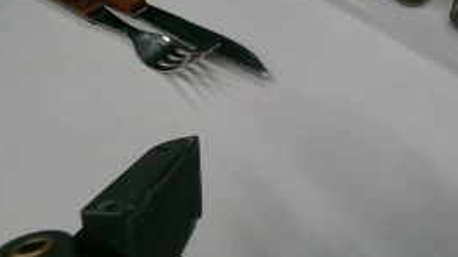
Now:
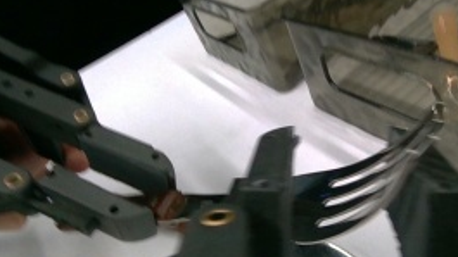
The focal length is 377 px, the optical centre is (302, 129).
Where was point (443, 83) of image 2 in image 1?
out of view
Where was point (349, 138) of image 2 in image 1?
out of view
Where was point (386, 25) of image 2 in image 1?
out of view
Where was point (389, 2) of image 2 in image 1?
out of view
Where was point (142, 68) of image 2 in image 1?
out of view
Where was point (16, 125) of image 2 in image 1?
out of view
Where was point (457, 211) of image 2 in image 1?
on the gripper
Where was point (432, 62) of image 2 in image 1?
out of view
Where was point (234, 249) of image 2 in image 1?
on the gripper
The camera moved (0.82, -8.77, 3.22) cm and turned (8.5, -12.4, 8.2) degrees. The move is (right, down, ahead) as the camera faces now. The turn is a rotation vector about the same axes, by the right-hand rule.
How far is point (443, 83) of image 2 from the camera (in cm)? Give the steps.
Match in image 1: out of view, so can't triangulate
Estimated depth ≈ 16.6 cm
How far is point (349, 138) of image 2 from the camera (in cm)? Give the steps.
Match in image 1: out of view, so can't triangulate
Estimated depth ≈ 25.0 cm
